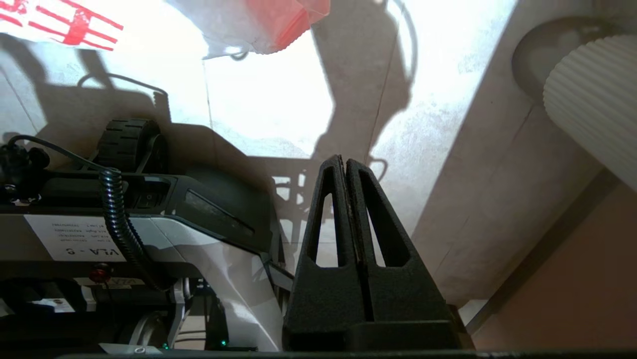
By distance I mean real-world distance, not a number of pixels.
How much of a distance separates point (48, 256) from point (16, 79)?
0.302m

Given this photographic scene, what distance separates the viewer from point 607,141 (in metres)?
0.399

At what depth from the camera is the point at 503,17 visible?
501 mm

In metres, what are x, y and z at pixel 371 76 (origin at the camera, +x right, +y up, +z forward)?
(0.089, 0.178, 0.551)

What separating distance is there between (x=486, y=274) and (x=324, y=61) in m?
0.884

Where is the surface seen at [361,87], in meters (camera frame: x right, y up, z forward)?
(0.073, 0.162, 0.565)

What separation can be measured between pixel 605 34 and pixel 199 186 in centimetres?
60.7

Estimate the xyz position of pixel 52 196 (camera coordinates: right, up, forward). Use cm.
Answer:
(-32.3, -2.0, 38.5)

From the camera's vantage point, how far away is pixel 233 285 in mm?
497

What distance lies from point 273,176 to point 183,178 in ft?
0.851

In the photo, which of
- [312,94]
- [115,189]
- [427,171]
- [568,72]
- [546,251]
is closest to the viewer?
[115,189]

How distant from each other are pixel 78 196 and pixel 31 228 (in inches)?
2.49

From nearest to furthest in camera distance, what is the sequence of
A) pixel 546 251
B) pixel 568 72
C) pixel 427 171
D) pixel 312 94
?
pixel 568 72 → pixel 312 94 → pixel 427 171 → pixel 546 251

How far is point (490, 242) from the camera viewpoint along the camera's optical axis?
912 millimetres

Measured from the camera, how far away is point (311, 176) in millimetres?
691

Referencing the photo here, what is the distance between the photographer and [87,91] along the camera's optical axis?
1.733ft

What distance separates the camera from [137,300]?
0.540 meters

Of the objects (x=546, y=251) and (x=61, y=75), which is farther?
(x=546, y=251)

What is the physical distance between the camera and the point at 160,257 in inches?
17.19

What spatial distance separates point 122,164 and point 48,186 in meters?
0.095

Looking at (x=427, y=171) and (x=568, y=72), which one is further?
(x=427, y=171)

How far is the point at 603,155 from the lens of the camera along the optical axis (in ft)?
1.372
